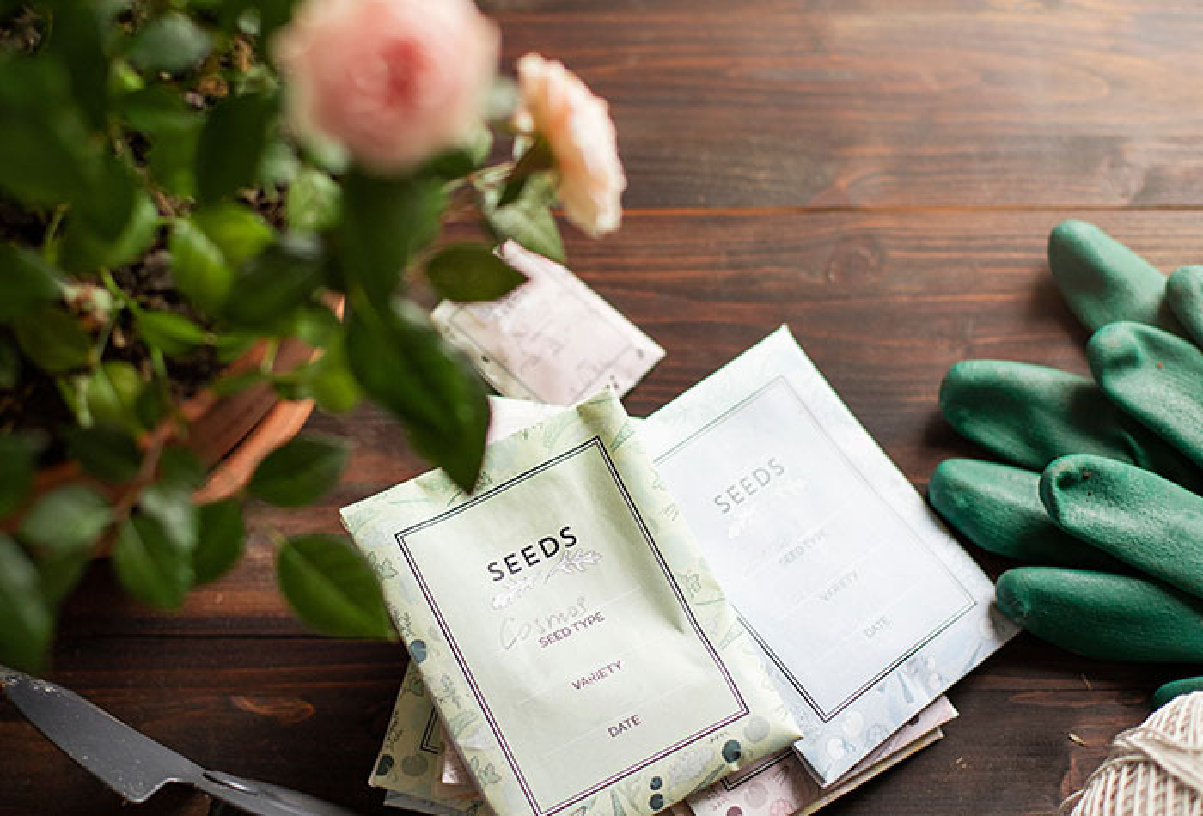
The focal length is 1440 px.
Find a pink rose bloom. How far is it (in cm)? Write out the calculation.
Location: (574, 141)
Edge pixels: (535, 54), (612, 231)
Apparent size = sqrt((612 - 535)^2 + (231 - 54)^2) = 193 px
True size ≈ 3.8 cm
Distance = focal length * true size / apparent size = 1440 * 3.8 / 193 = 28.4 cm
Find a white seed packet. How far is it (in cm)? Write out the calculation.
Location: (822, 550)
Edge pixels: (719, 371), (918, 712)
Apparent size = sqrt((918 - 719)^2 + (712 - 371)^2) = 395 px
True size ≈ 12.3 cm
Distance = focal length * true size / apparent size = 1440 * 12.3 / 395 = 44.8 cm
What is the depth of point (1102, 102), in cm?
51.5
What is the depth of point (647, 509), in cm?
42.5
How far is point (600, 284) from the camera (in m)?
0.48
